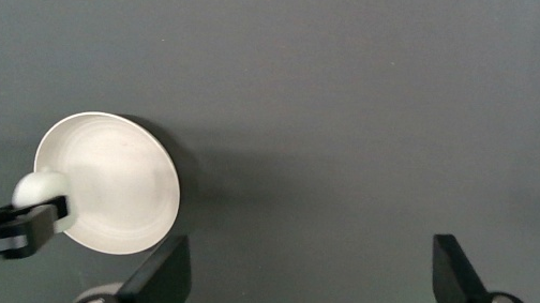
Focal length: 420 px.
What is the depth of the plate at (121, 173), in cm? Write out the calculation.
True size ≈ 19.8 cm
Opposite edges: (77, 114), (144, 248)
Size in the image = √((144 − 77)² + (248 − 114)²) = 150 px
Depth = focal length × true size ÷ size in the image = 420 × 19.8 ÷ 150 = 55.4 cm
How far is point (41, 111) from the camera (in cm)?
54.7
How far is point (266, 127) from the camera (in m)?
0.523
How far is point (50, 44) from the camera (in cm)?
52.4
